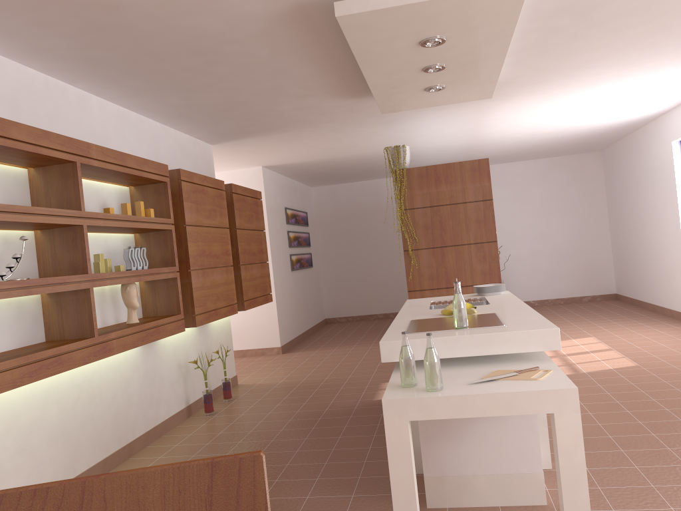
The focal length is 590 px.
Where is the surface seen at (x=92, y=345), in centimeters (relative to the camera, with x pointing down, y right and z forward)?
(48, -133, 316)

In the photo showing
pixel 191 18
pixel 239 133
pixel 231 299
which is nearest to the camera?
pixel 191 18

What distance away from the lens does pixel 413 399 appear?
2.30m

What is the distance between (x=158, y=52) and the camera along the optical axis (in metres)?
3.39

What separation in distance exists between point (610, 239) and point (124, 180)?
843cm

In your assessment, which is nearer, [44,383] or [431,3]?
[431,3]

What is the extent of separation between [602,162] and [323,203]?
4.81 metres

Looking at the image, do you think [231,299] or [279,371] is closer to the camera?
[231,299]

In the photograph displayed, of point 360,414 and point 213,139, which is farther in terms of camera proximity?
point 213,139

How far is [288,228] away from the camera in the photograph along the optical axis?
881 centimetres

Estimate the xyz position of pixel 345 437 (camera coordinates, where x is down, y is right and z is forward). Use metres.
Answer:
(1.23, 0.03, 3.98)

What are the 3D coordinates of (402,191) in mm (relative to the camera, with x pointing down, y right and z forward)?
(-619, 600, 5748)

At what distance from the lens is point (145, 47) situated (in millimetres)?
3305

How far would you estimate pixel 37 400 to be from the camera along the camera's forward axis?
10.5 ft

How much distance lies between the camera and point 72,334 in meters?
3.19

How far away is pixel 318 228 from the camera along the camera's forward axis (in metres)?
10.7

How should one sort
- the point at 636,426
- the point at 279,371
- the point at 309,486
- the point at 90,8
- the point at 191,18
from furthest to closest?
1. the point at 279,371
2. the point at 636,426
3. the point at 309,486
4. the point at 191,18
5. the point at 90,8

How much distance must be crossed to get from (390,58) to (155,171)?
1755 mm

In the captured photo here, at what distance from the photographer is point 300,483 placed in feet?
10.7

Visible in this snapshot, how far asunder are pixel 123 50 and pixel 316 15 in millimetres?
1114

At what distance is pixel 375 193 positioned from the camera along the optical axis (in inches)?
415

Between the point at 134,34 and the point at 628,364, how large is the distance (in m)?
4.69

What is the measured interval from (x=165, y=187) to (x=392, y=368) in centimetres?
310
